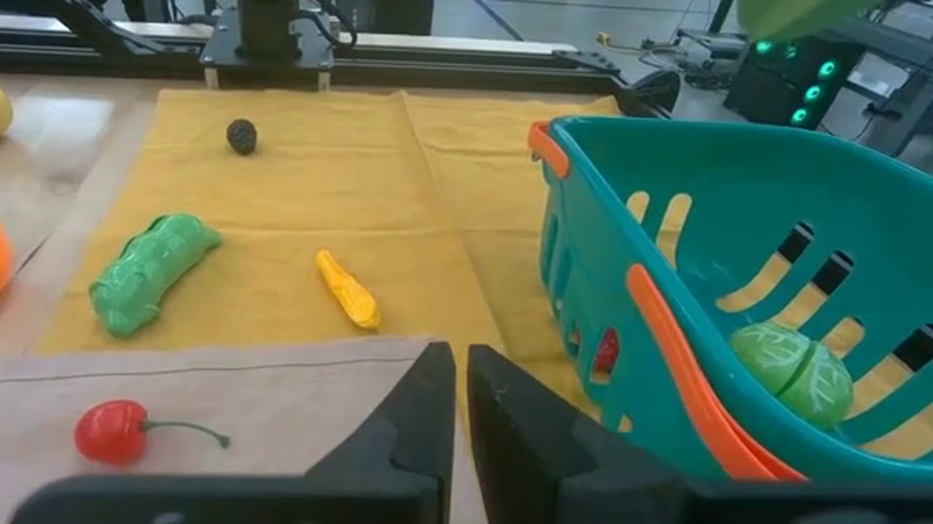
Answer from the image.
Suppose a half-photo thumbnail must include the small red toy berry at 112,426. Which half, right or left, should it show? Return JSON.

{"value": "left"}

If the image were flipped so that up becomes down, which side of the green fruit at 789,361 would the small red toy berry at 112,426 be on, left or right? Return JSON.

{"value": "left"}

